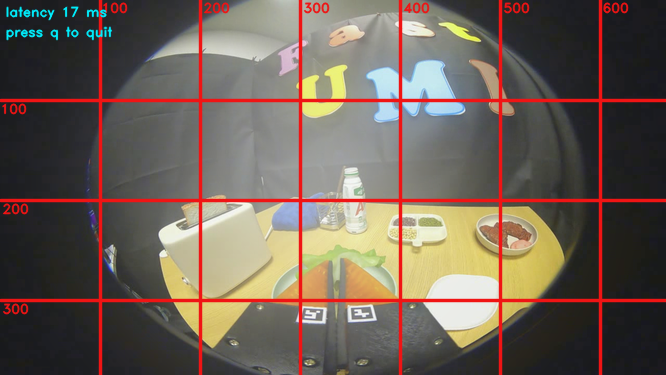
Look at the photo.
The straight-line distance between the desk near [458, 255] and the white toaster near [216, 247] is 50.0cm.
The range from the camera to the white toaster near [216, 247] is 23.7cm.
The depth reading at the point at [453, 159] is 49.9cm.
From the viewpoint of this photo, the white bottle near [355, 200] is 45.9cm away.
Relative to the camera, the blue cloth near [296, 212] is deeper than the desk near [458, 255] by 27.0cm.
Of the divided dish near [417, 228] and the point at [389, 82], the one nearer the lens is the divided dish near [417, 228].
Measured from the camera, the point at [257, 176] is 110.6cm away.
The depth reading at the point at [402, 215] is 53.3cm.
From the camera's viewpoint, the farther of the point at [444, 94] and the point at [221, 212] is the point at [444, 94].
